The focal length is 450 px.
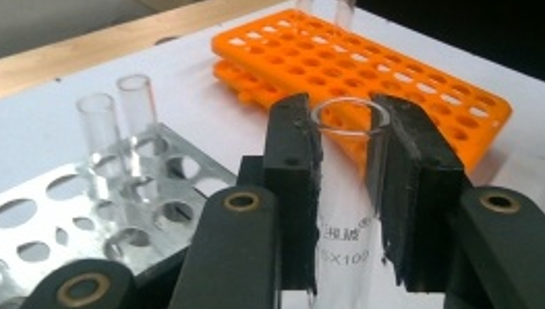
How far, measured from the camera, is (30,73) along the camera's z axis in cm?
45.1

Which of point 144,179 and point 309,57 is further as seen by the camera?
point 309,57

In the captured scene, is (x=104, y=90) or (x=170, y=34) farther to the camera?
(x=170, y=34)

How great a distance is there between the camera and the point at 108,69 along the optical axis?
433 millimetres

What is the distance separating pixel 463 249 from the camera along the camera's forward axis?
2.92 inches

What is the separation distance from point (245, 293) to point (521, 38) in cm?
114.8

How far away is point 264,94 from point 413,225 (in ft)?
1.04

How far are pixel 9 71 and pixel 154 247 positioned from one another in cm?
35.5

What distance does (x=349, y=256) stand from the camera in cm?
9.5

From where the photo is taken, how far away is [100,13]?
201.5cm

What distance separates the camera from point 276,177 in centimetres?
8.1

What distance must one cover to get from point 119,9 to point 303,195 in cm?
221.7

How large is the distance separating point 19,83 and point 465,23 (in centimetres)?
101.1

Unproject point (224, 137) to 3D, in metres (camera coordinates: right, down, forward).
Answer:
(-0.038, -0.014, 0.370)

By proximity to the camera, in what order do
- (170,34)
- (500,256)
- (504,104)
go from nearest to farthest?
(500,256) < (504,104) < (170,34)

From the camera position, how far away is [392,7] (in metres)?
1.23

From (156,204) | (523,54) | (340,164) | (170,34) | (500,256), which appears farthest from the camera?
(523,54)

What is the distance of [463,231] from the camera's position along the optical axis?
0.07 metres

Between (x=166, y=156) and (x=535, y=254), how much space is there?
0.20m

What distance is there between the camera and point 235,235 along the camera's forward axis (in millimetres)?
67

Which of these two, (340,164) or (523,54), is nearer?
(340,164)

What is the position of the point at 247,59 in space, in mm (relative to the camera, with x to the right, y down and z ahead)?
(-20, -81, 379)

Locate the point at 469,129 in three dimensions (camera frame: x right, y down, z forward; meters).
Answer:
(0.147, -0.019, 0.327)
